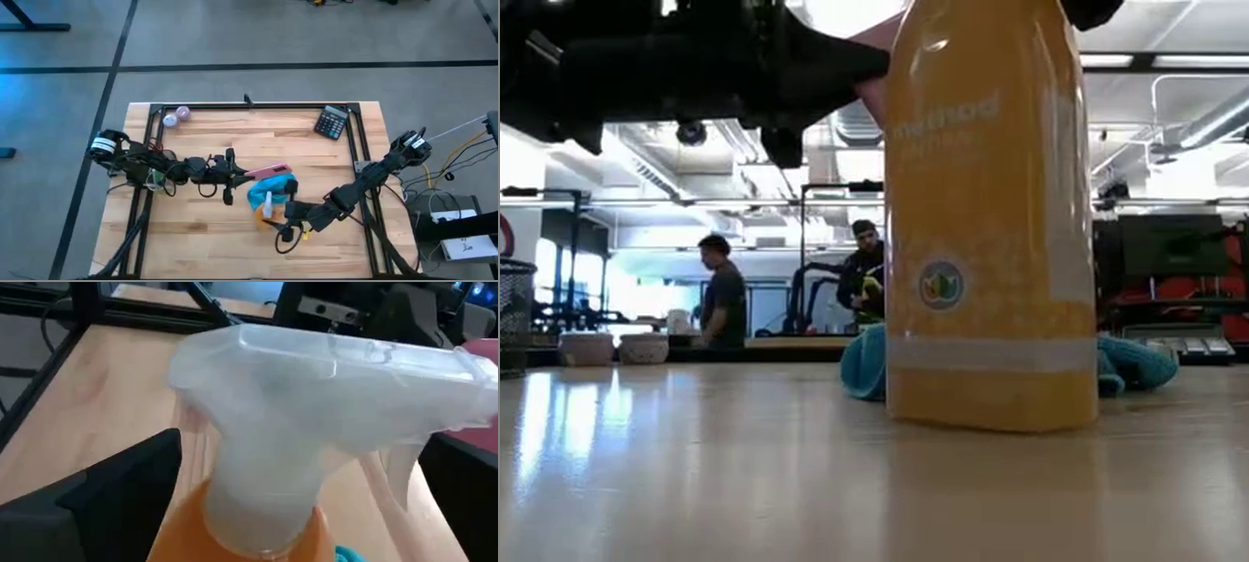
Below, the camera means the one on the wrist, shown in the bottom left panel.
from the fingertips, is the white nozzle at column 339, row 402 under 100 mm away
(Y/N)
Y.

